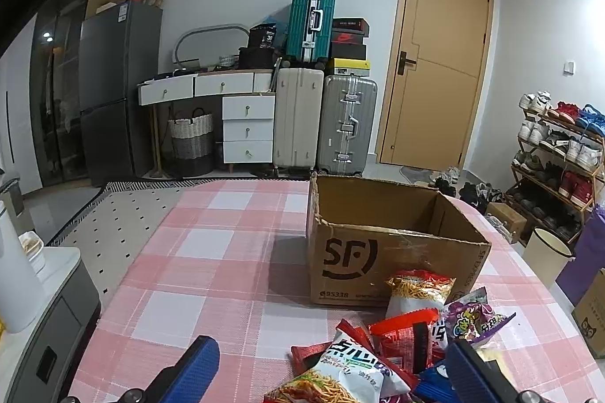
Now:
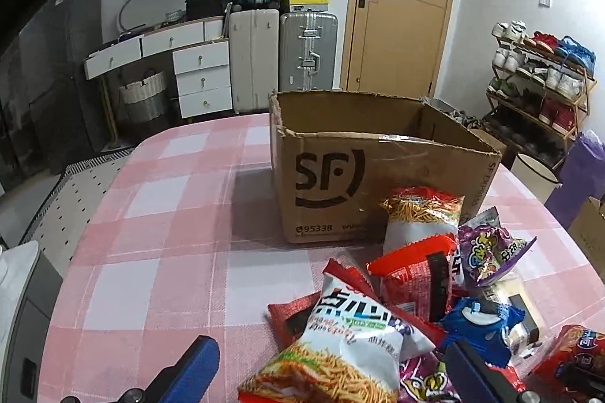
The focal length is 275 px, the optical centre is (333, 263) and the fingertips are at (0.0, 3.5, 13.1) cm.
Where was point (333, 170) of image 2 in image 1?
[353, 253]
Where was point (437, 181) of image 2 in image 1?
[433, 266]
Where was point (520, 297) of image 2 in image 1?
[496, 363]
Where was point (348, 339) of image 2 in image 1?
[345, 371]
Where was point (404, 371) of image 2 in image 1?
out of view
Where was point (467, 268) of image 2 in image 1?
[450, 336]
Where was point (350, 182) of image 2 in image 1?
[365, 263]
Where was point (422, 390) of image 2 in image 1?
out of view
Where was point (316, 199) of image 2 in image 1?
[338, 272]
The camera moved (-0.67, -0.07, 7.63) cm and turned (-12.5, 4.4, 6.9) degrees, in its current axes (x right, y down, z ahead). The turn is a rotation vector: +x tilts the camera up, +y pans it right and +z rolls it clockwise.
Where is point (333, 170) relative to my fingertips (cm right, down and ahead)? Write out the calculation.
Match in image 1: (353, 253)
Lens distortion: too large to triangulate
Depth ≈ 22.8 cm
Right of the camera ≈ 0.0 cm
Down from the camera ≈ -8.0 cm
From the fingertips = (right, down, depth) - fingertips = (0.0, -8.0, 22.8) - (0.0, 3.5, 13.1) = (0.0, -11.5, 9.7) cm
Would the fingertips close on that exact spot? no
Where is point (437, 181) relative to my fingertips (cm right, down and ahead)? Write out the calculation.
Match in image 1: (433, 266)
Lens distortion: too large to triangulate
Depth ≈ 25.0 cm
Right of the camera ≈ 10.3 cm
Down from the camera ≈ -8.2 cm
From the fingertips = (right, down, depth) - fingertips = (10.3, -8.2, 25.0) - (0.0, 3.5, 13.1) = (10.3, -11.7, 11.9) cm
Would the fingertips close on that exact spot? no
